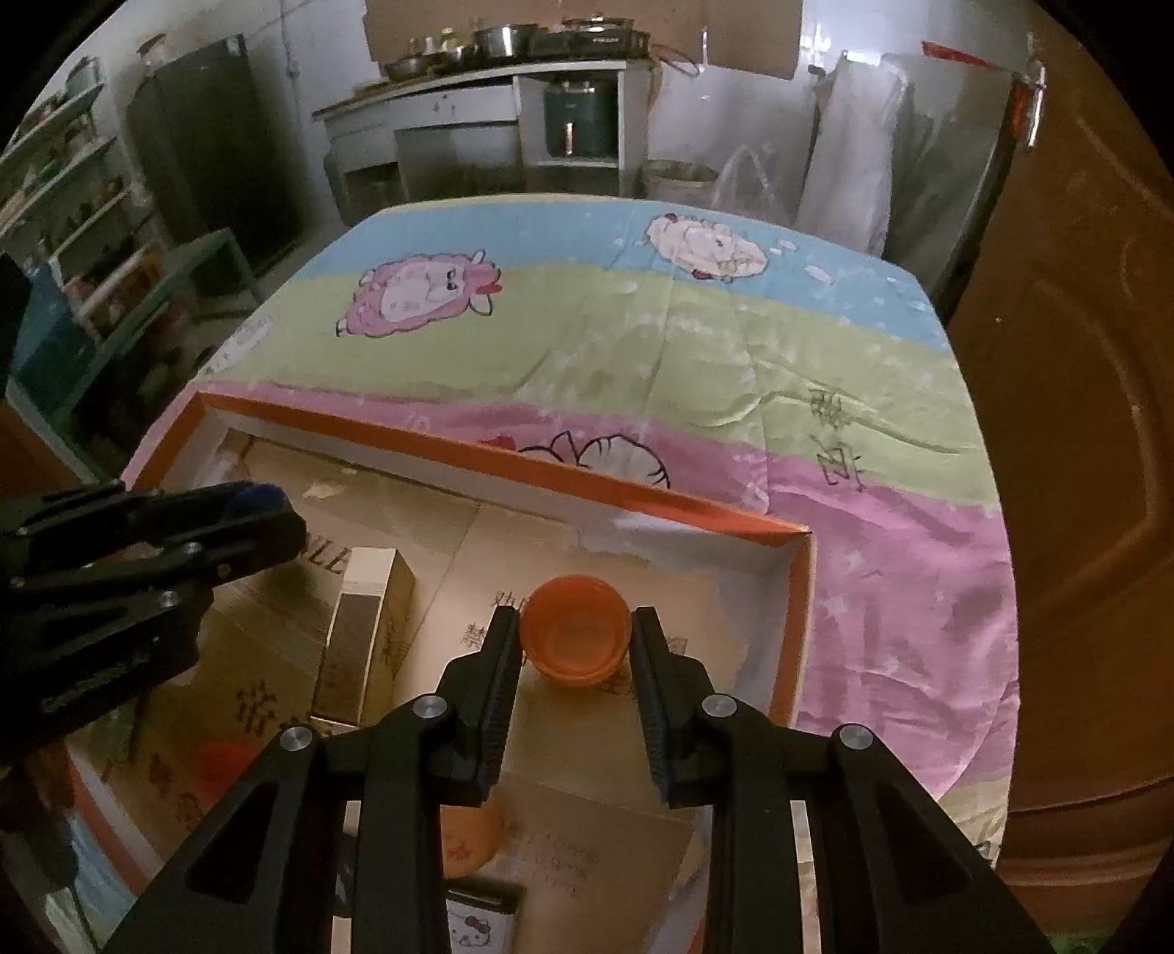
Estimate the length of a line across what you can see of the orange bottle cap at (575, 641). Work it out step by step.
Real size ≈ 3.0 cm
Endpoints: (575, 574), (575, 688)
Size in pixels = 688 − 574 = 114 px
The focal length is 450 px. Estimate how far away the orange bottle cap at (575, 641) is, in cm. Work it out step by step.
Depth = focal length × real size / size in pixels = 450 × 3.0 / 114 = 11.8 cm
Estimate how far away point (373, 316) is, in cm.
25.2
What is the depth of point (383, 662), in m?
0.124
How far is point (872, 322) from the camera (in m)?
0.230
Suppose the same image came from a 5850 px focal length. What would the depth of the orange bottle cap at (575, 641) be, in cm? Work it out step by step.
Depth = focal length × real size / size in pixels = 5850 × 3.0 / 114 = 153.9 cm
